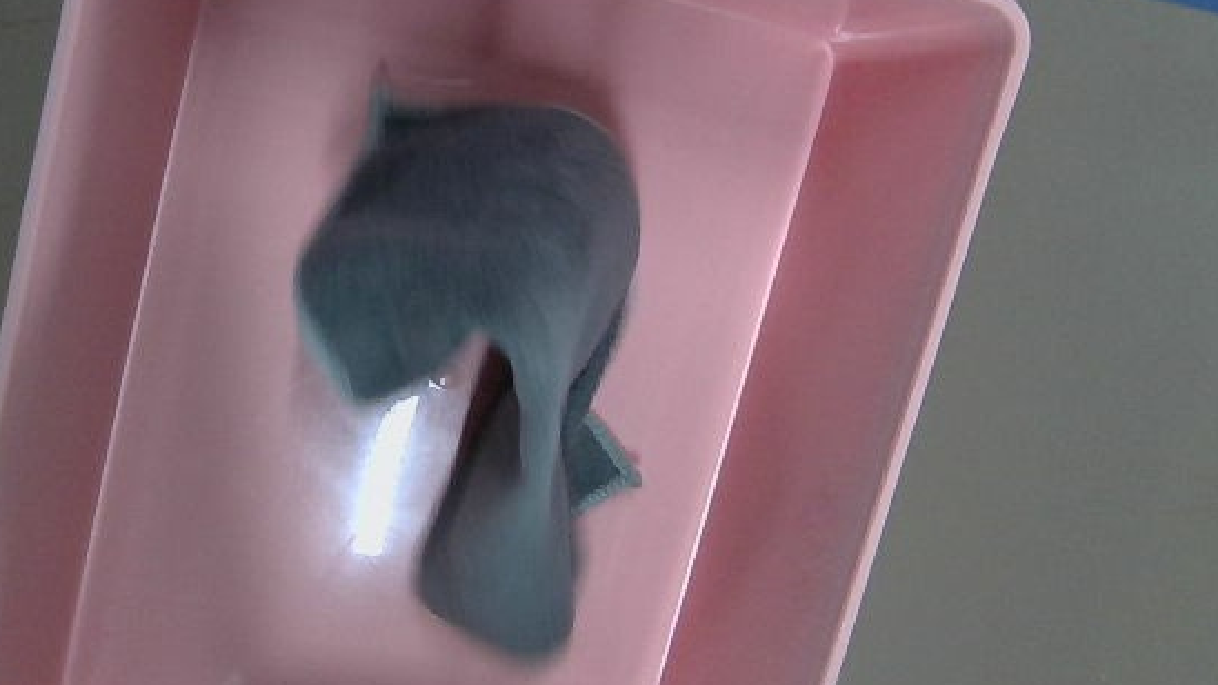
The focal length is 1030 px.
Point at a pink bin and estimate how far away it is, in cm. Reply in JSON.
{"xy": [178, 601], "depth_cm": 38.4}
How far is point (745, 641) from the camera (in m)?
0.354
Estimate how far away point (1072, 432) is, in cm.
41.1
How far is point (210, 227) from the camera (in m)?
0.363
